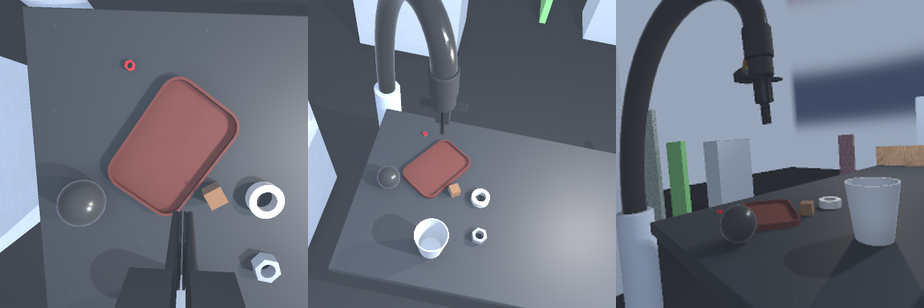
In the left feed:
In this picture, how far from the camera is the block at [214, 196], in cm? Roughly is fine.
The distance from the camera to the block at [214, 196] is 31 cm.
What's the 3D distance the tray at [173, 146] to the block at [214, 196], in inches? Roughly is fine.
The distance from the tray at [173, 146] to the block at [214, 196] is 4 in.
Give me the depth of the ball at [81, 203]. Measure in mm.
The depth of the ball at [81, 203] is 296 mm.
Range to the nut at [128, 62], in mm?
The nut at [128, 62] appears at a camera distance of 315 mm.
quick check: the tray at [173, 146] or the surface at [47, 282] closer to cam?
Looking at the tray at [173, 146] and the surface at [47, 282], the camera sits closer to the tray at [173, 146].
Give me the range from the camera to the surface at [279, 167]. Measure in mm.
In this image, the depth of the surface at [279, 167] is roughly 321 mm.
